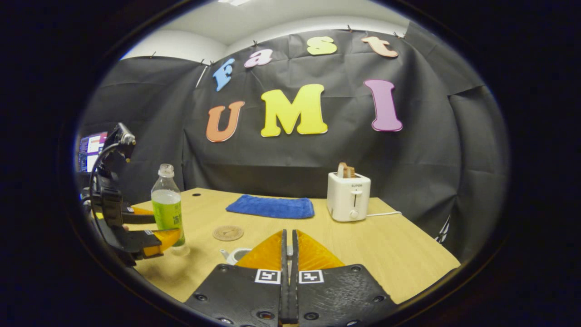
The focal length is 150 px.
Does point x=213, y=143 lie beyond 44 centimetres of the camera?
yes

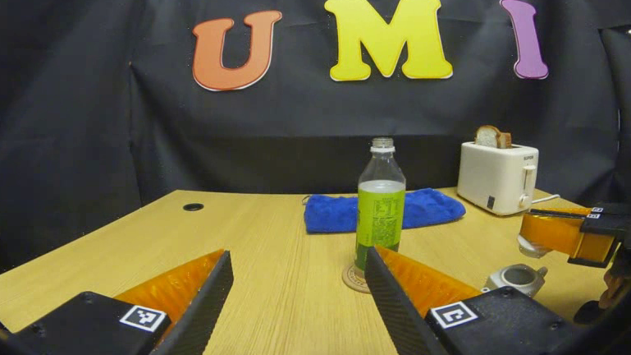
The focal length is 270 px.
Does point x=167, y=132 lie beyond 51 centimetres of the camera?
yes

